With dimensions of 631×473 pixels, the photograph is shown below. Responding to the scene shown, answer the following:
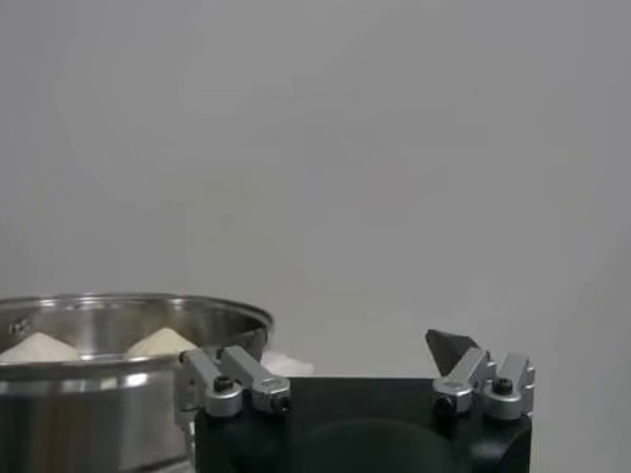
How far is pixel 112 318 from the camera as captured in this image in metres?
0.498

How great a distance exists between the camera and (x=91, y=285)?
0.832 meters

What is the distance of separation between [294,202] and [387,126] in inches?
7.01

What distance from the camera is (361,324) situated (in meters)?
0.610

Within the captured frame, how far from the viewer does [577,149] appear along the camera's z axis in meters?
0.499

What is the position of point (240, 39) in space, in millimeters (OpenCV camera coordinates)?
(-120, -320, 697)

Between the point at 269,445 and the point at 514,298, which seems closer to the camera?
the point at 269,445

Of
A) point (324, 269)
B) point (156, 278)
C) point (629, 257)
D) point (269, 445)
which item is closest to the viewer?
point (269, 445)

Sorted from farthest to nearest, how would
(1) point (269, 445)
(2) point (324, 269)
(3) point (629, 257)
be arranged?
(2) point (324, 269) → (3) point (629, 257) → (1) point (269, 445)

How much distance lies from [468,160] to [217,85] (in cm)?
42.8

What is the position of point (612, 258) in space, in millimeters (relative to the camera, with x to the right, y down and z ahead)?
(355, 27, 494)

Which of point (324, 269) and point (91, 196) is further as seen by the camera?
point (91, 196)

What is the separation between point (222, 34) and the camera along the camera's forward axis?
710mm

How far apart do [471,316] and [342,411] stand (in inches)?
17.45

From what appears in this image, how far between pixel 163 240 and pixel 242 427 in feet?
2.192

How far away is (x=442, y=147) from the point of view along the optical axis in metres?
0.566

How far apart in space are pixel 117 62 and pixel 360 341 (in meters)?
0.654

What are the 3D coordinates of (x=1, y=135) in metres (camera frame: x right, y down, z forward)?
(-0.630, -0.202, 0.871)

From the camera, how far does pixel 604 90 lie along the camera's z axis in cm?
48.6

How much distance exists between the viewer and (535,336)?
1.720 ft

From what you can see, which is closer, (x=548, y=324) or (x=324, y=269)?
(x=548, y=324)

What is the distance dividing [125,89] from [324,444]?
809 mm

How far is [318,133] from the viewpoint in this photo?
0.645 metres
